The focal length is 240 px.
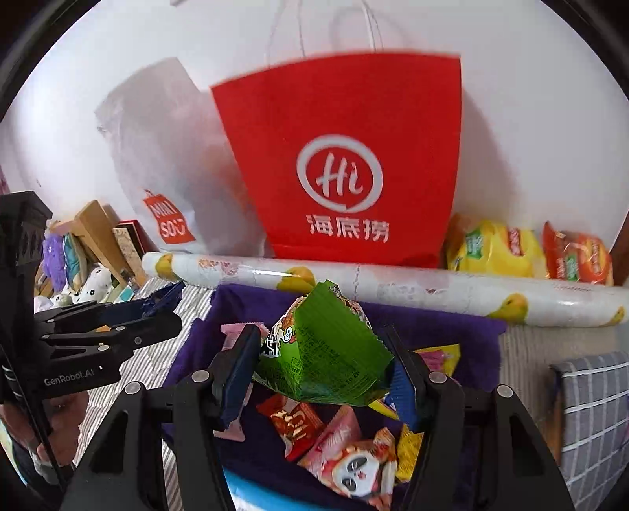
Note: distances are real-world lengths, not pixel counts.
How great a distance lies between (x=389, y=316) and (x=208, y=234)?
254mm

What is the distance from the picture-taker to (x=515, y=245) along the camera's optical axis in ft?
0.823

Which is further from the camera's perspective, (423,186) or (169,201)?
(169,201)

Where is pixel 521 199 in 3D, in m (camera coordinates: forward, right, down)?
(0.265, 0.310, -0.104)

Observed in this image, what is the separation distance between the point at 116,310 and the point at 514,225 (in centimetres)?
51.8

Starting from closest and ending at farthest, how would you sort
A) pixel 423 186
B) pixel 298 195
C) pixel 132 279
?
pixel 423 186, pixel 298 195, pixel 132 279

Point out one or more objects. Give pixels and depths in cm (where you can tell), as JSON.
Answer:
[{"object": "red paper bag", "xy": [350, 157], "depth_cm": 19.8}, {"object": "blue box", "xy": [251, 495]}, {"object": "green snack packet", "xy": [326, 357], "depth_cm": 8.2}, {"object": "checked cushion", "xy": [589, 412]}]

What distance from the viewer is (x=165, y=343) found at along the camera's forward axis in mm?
297

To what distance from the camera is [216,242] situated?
1.045 feet

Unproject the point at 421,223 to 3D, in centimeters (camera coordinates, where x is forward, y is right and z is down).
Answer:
(22.8, 10.4, -4.5)

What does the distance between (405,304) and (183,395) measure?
0.732ft

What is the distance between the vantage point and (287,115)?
182 millimetres

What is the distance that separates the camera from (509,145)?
22.1 centimetres

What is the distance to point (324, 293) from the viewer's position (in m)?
0.087

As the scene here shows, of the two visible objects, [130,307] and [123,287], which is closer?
[130,307]

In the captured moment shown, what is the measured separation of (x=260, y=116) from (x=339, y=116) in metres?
0.074

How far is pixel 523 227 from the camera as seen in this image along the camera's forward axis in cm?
29.1

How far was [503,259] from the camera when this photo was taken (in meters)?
0.249
